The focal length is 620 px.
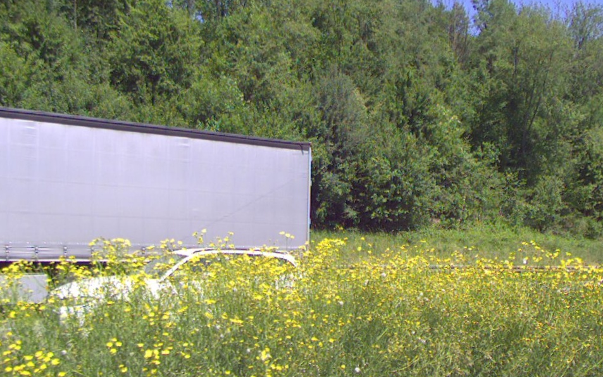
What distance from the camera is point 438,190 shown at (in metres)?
46.3

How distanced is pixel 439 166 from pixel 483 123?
22599 millimetres

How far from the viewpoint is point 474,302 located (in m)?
3.07

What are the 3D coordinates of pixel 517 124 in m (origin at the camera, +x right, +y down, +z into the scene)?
(18.86, -5.29, 56.25)

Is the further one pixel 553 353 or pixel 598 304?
pixel 598 304

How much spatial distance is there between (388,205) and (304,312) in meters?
34.2

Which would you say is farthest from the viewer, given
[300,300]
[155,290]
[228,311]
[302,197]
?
[302,197]

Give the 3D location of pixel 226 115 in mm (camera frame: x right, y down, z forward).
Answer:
(-3812, -3500, 31759)

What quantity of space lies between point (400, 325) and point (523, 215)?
51588 millimetres

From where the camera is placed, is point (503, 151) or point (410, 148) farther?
point (503, 151)

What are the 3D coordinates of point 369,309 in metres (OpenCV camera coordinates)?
(0.31, 0.53, 2.82)

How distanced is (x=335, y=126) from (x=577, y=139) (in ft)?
113

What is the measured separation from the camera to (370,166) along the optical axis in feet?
119

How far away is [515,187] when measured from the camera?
49.4 metres

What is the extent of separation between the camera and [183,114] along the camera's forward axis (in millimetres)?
36122

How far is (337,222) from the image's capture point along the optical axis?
648 inches

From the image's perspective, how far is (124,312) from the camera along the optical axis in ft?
8.31

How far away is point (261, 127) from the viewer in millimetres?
33785

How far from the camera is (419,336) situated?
2.75 m

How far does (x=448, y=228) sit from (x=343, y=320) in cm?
3750

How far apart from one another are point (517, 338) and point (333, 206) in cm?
1336

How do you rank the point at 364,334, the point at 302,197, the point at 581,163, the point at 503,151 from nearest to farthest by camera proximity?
the point at 364,334
the point at 302,197
the point at 503,151
the point at 581,163
